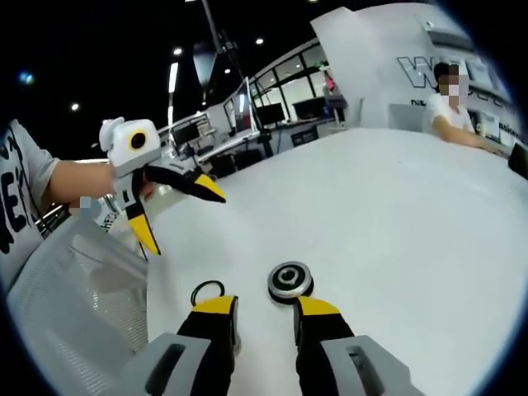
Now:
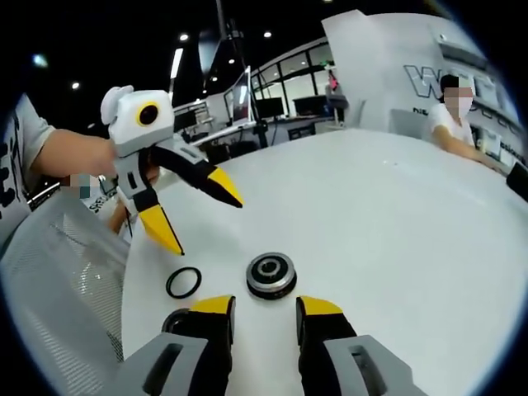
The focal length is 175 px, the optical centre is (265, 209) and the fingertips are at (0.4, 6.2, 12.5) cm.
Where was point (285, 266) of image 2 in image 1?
[303, 273]
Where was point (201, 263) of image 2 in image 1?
[222, 276]
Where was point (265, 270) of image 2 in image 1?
[285, 278]
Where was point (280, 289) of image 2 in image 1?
[298, 294]
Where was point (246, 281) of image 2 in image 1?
[267, 289]
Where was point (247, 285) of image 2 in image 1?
[269, 292]
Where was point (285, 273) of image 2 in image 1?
[303, 280]
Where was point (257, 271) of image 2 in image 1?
[278, 279]
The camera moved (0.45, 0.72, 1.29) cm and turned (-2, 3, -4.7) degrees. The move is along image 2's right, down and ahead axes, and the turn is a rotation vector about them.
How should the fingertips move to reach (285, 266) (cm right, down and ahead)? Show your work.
In image 1: (303, 273)
Lens distortion: small
With the camera's turn undone = (303, 273) rotated by (2, -3, 4.7) degrees = (288, 268)
Disparity in x = 288 - 285 = 3 px, too small to triangulate
Estimated depth ≈ 13.9 cm
Right of the camera ≈ 1.6 cm
Down from the camera ≈ 4.7 cm
From the fingertips = (right, down, depth) - fingertips = (1.6, 4.7, 13.9) - (0.4, 6.2, 12.5) = (1.2, -1.5, 1.4) cm
Would closing now pinch that exact spot? maybe
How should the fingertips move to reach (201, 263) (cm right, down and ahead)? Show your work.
In image 1: (222, 276)
Lens distortion: small
With the camera's turn undone = (222, 276) rotated by (2, -3, 4.7) degrees = (208, 266)
Disparity in x = 208 - 201 = 7 px, too small to triangulate
Estimated depth ≈ 18.4 cm
Right of the camera ≈ -7.3 cm
Down from the camera ≈ 6.2 cm
From the fingertips = (right, down, depth) - fingertips = (-7.3, 6.2, 18.4) - (0.4, 6.2, 12.5) = (-7.7, 0.0, 5.9) cm
Would closing now pinch that exact spot? no
